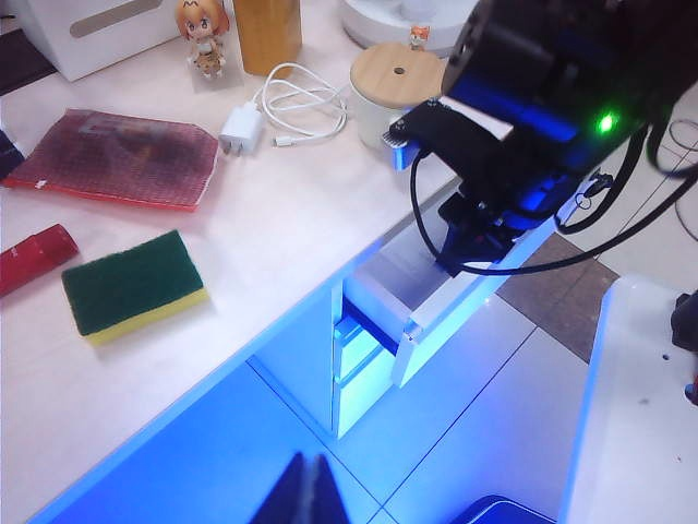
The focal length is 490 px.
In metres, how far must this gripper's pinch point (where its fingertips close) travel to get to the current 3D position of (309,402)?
1.047

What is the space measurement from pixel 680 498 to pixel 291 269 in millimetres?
379

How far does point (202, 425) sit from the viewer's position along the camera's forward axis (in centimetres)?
116.9

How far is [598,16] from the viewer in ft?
0.799

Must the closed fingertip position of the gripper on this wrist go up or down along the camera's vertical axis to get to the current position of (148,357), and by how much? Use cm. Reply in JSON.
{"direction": "down", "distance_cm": 4.2}

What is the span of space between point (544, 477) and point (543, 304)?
1.583 ft

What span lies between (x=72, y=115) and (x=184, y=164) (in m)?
0.147

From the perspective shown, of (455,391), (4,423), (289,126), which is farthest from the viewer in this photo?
(455,391)

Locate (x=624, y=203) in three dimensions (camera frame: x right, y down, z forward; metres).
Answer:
(0.904, -0.203, 1.693)

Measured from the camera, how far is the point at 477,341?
1.341 m

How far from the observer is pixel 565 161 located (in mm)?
298

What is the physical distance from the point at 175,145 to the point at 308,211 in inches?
5.93

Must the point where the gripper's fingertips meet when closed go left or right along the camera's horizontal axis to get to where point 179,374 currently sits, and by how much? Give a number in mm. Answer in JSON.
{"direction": "left", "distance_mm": 140}

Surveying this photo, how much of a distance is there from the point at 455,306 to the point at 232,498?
828mm

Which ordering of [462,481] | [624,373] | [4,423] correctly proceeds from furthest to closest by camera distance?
[462,481] > [624,373] > [4,423]

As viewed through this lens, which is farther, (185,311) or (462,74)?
(185,311)

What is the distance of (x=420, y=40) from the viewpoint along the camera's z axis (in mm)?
544

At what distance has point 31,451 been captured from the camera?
1.228 feet

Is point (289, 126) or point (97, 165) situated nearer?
point (97, 165)

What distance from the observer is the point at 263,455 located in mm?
1139

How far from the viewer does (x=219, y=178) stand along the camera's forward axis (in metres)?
0.536

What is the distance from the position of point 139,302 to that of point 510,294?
1.205 metres

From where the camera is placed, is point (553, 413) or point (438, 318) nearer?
point (438, 318)

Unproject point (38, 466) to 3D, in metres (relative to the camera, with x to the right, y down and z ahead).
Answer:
(-0.238, 0.151, 0.369)

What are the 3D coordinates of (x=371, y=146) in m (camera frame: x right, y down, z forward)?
(0.015, -0.135, 0.573)

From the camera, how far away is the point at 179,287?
42.7 cm

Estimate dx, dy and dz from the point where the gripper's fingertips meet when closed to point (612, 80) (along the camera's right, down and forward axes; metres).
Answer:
(0.138, -0.131, 0.158)
